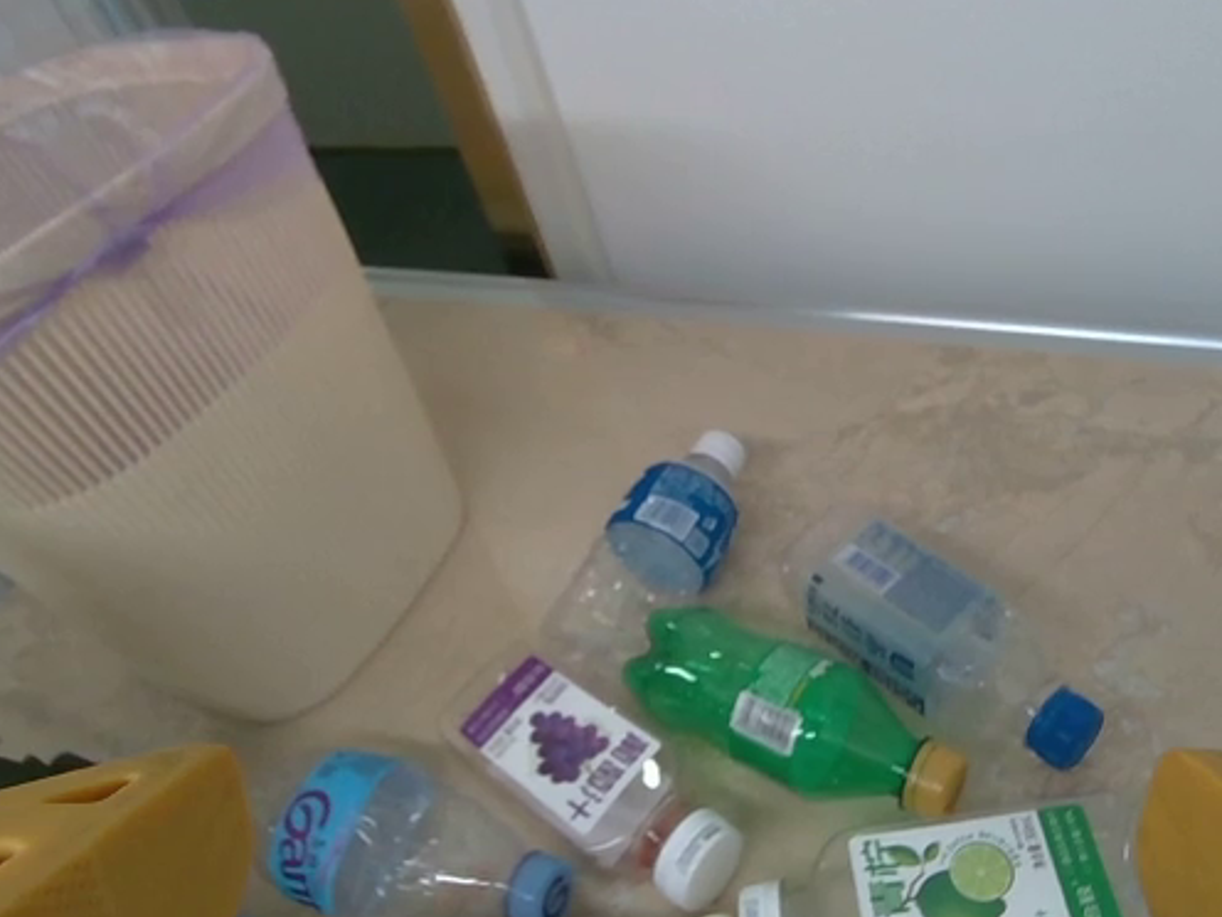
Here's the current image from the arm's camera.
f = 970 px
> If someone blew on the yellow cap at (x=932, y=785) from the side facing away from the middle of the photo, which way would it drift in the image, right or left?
Left
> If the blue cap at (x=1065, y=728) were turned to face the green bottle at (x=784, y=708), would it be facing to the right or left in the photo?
Left
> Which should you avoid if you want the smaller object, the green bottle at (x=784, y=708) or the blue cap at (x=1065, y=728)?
The green bottle
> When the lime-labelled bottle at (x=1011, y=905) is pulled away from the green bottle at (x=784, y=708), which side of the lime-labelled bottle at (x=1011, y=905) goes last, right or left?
Left
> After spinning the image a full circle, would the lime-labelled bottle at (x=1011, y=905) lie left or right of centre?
Right
